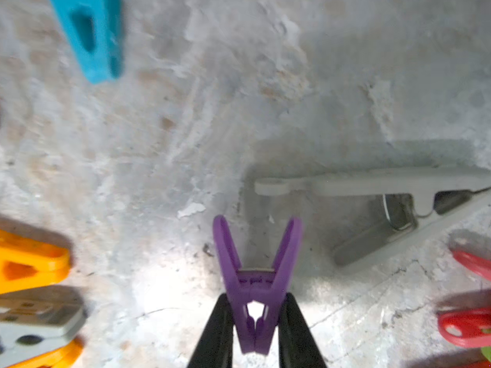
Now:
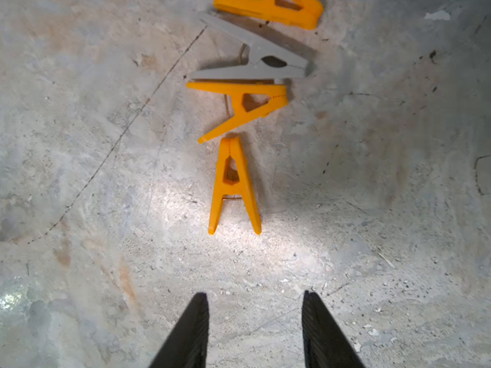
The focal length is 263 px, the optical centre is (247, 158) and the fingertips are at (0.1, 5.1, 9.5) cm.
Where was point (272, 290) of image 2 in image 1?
out of view
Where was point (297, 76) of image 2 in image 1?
[60, 343]
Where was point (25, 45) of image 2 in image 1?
out of view
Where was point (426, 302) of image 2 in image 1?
out of view
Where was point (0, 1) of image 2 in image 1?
out of view
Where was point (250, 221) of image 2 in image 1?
out of view
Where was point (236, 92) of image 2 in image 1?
out of view
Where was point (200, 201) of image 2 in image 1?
out of view
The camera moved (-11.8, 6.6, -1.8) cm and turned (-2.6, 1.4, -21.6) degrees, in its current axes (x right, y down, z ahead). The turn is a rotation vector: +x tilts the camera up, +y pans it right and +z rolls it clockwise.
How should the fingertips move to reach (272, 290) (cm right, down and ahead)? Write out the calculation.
Same point in image 1: out of view, so can't triangulate
Depth ≈ 15.3 cm
Right of the camera ≈ 1.5 cm
Down from the camera ≈ 7.2 cm
Offset = (right, down, depth) − fingertips = (1.5, 7.2, 15.3) − (0.1, 5.1, 9.5) = (1.4, 2.1, 5.8) cm
Is that point where the fingertips would close? no
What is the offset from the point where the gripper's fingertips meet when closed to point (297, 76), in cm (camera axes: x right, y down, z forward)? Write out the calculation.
Same point in image 1: (60, 343)
Lens distortion: small
Without the rotation = (60, 343) rotated by (2.6, -1.4, 21.6) degrees = (2, 248)
Shift in x = 2 − 297 = -295 px
Pixels from centre = 2 − 247 = -245 px
Depth = (focal length × move right − pixels from centre × move ahead) / shift = (263 × (-11.8) − (-245) × (-1.8)) / (-295) = (-3103.4 − 441) / (-295) = -3544.4 / (-295) = 12.0 cm
Right of the camera ≈ 2.3 cm
Down from the camera ≈ -3.5 cm
Offset = (right, down, depth) − fingertips = (2.3, -3.5, 12.0) − (0.1, 5.1, 9.5) = (2.2, -8.6, 2.5) cm
Is that point where the fingertips would close? no
